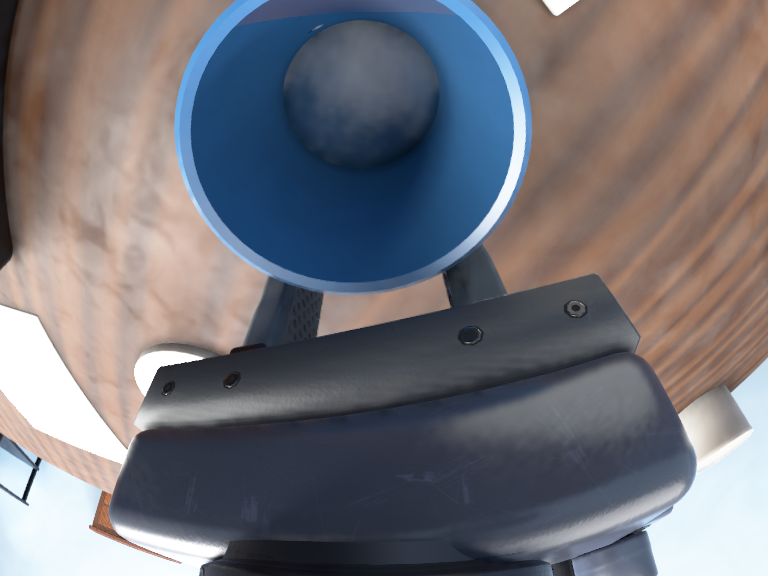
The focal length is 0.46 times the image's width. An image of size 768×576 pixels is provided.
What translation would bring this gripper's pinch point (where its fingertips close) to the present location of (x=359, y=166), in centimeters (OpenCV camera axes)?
(-0.6, -2.6, -0.7)

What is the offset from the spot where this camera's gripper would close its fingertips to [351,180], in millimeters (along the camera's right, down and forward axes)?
(-9, -16, -18)

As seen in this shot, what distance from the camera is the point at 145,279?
0.188 meters

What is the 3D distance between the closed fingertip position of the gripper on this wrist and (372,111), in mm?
50

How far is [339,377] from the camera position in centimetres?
6.3

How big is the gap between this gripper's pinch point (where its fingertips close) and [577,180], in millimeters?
108

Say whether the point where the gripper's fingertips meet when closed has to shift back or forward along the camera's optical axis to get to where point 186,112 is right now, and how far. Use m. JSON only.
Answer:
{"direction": "back", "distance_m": 0.096}

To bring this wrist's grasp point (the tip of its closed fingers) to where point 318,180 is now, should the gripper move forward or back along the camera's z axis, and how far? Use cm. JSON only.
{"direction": "back", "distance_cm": 2.7}

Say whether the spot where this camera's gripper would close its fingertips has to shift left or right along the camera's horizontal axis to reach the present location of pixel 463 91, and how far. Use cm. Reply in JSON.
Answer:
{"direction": "right", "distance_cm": 2.8}

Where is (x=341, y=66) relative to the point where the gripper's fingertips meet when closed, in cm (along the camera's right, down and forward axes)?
(-1.2, -6.0, -3.5)

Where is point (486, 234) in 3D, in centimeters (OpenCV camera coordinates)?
(2.4, -1.2, 7.8)

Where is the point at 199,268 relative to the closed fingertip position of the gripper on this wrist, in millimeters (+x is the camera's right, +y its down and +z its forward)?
(-102, 16, 31)

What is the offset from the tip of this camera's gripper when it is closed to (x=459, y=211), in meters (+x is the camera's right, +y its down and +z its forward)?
(0.024, 0.007, -0.065)

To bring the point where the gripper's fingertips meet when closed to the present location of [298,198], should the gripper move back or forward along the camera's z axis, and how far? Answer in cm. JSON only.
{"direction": "back", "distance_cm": 4.4}

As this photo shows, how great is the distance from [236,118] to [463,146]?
66 mm

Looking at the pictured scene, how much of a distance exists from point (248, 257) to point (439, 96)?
4.00 inches

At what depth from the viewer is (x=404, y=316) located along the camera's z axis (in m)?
0.212

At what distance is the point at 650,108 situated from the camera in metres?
0.128

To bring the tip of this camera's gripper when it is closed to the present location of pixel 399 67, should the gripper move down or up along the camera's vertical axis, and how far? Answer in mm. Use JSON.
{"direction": "up", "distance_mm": 60}

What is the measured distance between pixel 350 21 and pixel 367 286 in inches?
4.09
